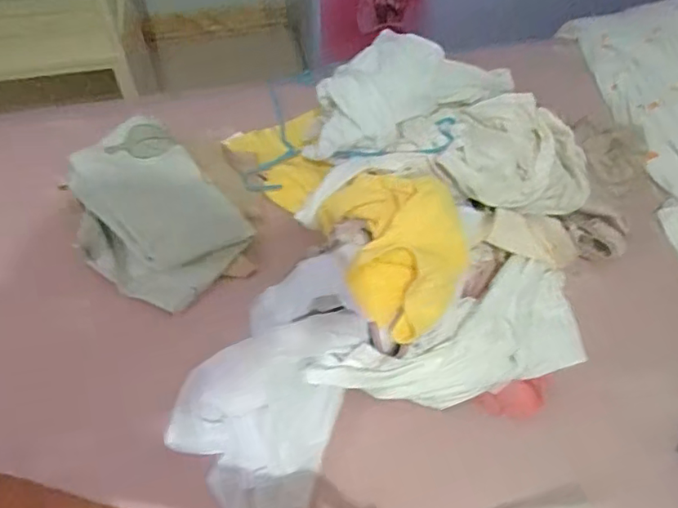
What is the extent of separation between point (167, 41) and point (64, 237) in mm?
1565

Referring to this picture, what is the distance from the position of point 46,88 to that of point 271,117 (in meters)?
0.711

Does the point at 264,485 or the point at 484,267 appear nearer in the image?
the point at 264,485

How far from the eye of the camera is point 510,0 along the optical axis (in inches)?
67.33

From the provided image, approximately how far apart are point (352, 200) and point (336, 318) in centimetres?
14.7

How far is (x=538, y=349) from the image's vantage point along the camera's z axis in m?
0.683

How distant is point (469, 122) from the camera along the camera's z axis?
2.408 feet

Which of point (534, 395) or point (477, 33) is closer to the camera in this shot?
point (534, 395)

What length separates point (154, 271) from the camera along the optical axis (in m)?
0.723

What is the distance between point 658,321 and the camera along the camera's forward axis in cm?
72.0

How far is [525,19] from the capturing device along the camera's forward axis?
1.746 metres

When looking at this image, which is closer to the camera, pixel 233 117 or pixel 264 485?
pixel 264 485

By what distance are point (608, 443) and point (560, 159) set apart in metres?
0.377

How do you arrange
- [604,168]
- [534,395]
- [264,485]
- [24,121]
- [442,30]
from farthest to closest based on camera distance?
[442,30] → [24,121] → [604,168] → [534,395] → [264,485]

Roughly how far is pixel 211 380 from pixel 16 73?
111.4 centimetres

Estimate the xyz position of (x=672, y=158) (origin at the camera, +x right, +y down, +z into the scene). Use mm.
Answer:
(511, -147, 848)

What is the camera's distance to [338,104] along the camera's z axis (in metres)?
0.725

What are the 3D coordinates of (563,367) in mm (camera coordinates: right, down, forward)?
(281, 143, 694)

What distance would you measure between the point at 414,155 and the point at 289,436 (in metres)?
0.382

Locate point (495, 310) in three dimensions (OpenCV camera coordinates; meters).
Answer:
(0.186, 0.067, 0.658)

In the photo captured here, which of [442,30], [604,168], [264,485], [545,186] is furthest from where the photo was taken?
[442,30]

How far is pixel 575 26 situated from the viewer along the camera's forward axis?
3.443 feet

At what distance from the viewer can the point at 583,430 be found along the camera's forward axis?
666mm
